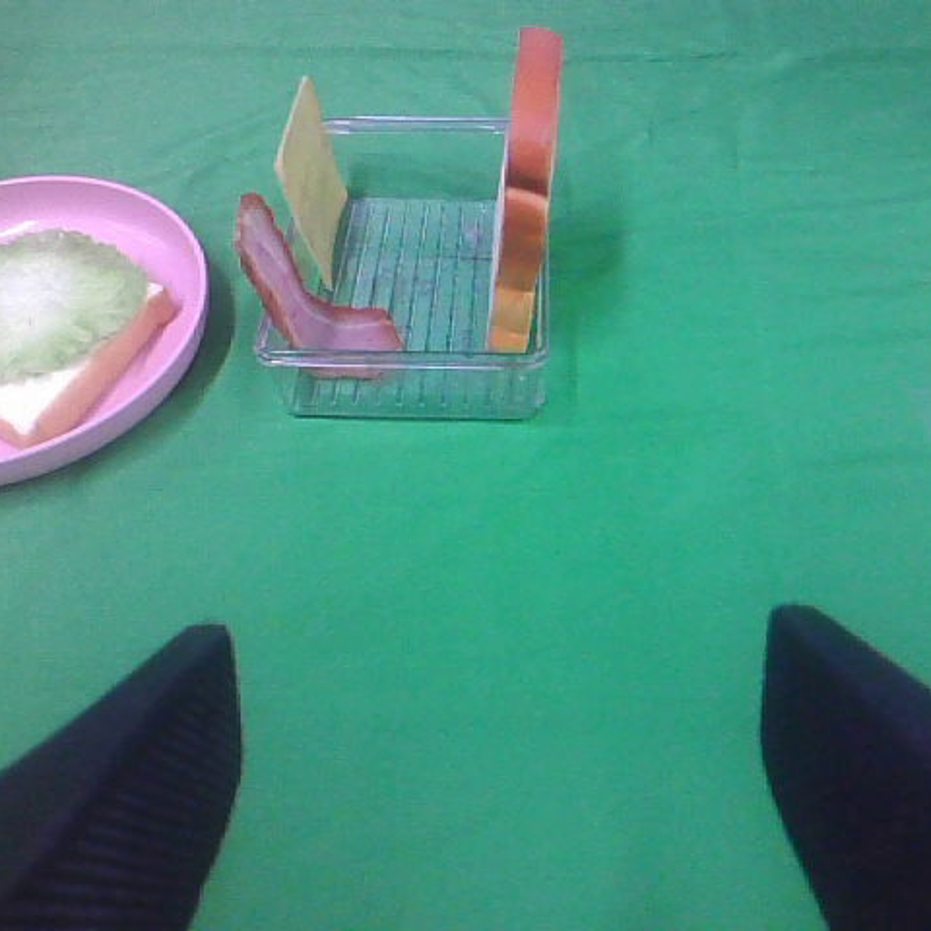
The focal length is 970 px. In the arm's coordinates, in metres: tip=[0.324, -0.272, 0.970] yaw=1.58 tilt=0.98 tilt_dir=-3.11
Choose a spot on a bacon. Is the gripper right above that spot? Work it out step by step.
Bacon: at (309, 321)
Where the gripper would land: below the picture
Error right in the picture ≈ -0.090 m
Error up in the picture ≈ 0.284 m
Picture right, in the arm's axes = (cos(yaw), sin(yaw)) = (cos(1.58), sin(1.58)) = (-0.009, 1.000)
Picture up, in the arm's axes = (-sin(yaw), cos(yaw)) = (-1.000, -0.009)
Move = error right × picture right + error up × picture up = -0.090 × (-0.009, 1.000) + 0.284 × (-1.000, -0.009) = (-0.283, -0.093) m
New position = tip + move = (0.324, -0.272) + (-0.283, -0.093) = (0.041, -0.365) m
Distance to move = √((-0.283)² + (-0.093)²) = 0.298 m
Lined up (within 0.02 m)? 0.298 ≥ 0.02, so no
